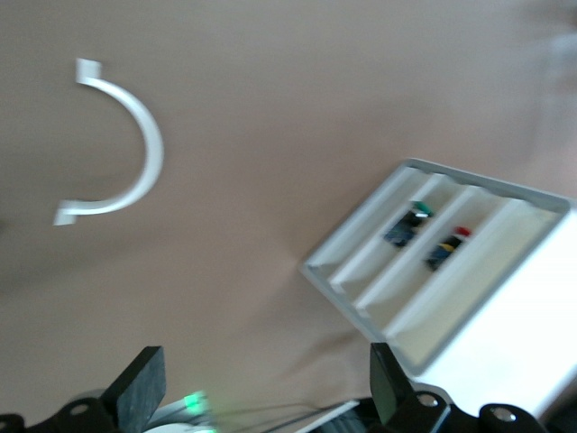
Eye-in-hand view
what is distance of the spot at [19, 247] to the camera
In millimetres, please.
427
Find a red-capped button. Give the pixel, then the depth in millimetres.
[449, 244], 508 mm
